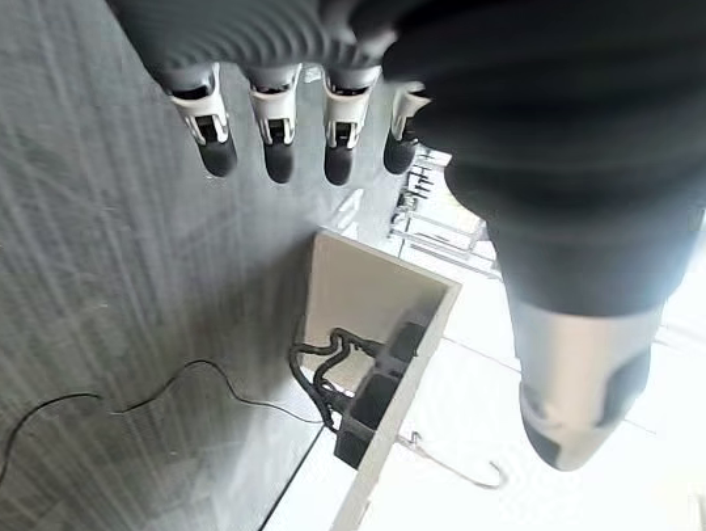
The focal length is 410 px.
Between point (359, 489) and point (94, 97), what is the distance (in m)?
1.108

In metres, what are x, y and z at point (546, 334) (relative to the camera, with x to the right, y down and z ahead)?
(0.031, 0.011, 0.066)

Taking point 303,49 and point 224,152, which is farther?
point 224,152

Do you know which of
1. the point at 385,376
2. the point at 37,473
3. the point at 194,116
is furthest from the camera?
the point at 385,376

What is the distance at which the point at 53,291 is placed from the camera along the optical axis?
0.847 m

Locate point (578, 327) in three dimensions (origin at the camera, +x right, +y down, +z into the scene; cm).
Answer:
(3.3, 0.9, 6.1)

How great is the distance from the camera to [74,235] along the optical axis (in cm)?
83.9

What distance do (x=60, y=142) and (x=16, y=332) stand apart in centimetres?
39.3

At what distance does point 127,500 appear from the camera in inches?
54.78

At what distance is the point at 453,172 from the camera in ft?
0.226

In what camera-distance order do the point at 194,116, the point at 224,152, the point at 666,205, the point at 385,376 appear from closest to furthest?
1. the point at 666,205
2. the point at 194,116
3. the point at 224,152
4. the point at 385,376

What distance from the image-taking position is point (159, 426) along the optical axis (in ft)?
4.567

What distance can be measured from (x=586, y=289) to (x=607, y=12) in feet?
0.107

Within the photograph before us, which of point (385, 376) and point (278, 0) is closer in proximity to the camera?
point (278, 0)

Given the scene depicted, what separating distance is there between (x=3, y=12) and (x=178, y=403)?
1.228 metres

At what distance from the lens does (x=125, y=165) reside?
88.7 centimetres

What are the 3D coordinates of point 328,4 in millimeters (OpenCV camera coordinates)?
(-3, -35, 56)

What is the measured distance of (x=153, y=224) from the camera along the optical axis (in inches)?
40.63

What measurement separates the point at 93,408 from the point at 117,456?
27.4 cm

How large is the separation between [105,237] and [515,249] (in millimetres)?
1030

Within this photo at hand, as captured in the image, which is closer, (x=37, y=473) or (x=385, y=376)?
(x=37, y=473)

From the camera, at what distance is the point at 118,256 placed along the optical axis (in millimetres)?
966

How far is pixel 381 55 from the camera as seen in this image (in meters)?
0.063
